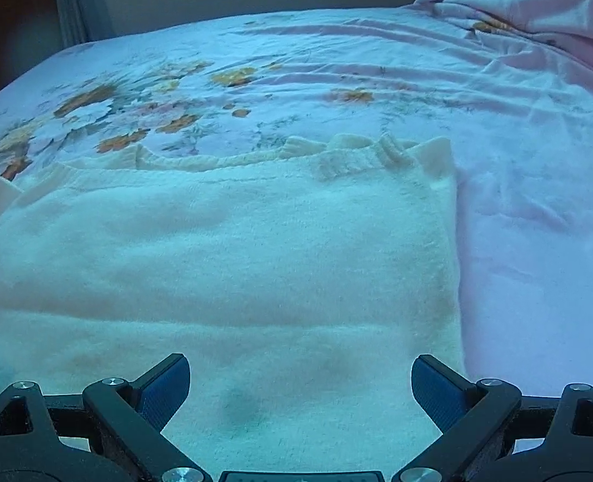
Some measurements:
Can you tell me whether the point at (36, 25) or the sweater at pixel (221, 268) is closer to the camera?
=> The sweater at pixel (221, 268).
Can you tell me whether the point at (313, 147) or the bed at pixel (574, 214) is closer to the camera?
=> The bed at pixel (574, 214).
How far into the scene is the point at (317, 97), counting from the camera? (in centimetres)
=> Approx. 45.0 cm.
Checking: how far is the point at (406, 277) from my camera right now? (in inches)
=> Approx. 8.6 in.
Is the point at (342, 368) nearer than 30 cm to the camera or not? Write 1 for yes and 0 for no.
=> 1
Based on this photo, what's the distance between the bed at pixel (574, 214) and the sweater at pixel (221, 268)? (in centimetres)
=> Approx. 26.4 cm.
